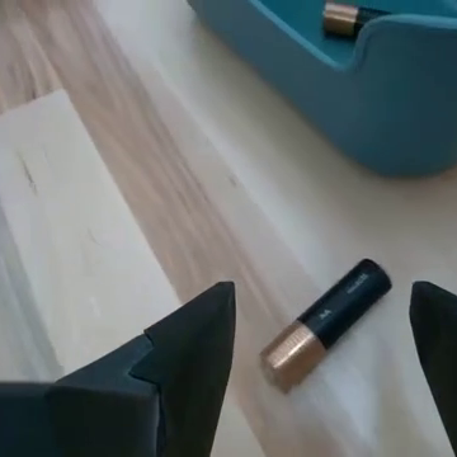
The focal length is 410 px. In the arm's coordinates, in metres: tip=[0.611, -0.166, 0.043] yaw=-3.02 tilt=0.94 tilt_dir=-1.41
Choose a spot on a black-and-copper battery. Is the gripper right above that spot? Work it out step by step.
Black-and-copper battery: pixel (325, 324)
Spot straight below the gripper: (320, 330)
Offset right in the image ≈ 0.001 m
Offset up in the image ≈ 0.002 m
Image right, in the arm's axes = (cos(yaw), sin(yaw)) = (cos(-3.02), sin(-3.02)) = (-0.993, -0.121)
Image up, in the arm's axes = (-sin(yaw), cos(yaw)) = (0.121, -0.993)
Move = offset right × image right + offset up × image up = 0.001 × (-0.993, -0.121) + 0.002 × (0.121, -0.993) = (-0.001, -0.002) m
New position = tip + move = (0.611, -0.166) + (-0.001, -0.002) = (0.610, -0.168) m
Distance to move = √((-0.001)² + (-0.002)²) = 0.002 m
Lined up (within 0.02 m)? 0.002 < 0.02, so yes
